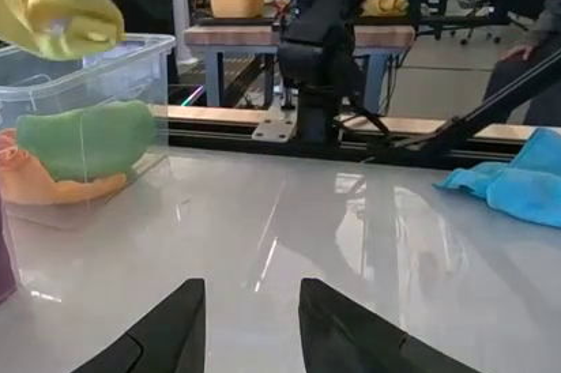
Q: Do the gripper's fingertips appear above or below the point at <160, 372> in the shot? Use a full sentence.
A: In the shot, the gripper's fingertips are above the point at <160, 372>.
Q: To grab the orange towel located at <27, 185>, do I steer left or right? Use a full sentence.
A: To line up with the orange towel located at <27, 185>, the gripper must shift left.
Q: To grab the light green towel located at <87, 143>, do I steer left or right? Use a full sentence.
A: To line up with the light green towel located at <87, 143>, the gripper must shift left.
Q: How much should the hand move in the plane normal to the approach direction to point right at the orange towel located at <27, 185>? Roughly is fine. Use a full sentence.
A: The sideways and vertical offset from the gripper's axis to the orange towel located at <27, 185> is 20 cm left and 6 cm down.
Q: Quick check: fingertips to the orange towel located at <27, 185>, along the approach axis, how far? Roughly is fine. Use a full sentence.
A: The axial distance from the jaws to the orange towel located at <27, 185> is 34 cm.
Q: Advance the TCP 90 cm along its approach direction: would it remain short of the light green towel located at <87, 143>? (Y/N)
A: N
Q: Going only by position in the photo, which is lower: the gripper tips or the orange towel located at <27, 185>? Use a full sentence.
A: The gripper tips are lower in the photo.
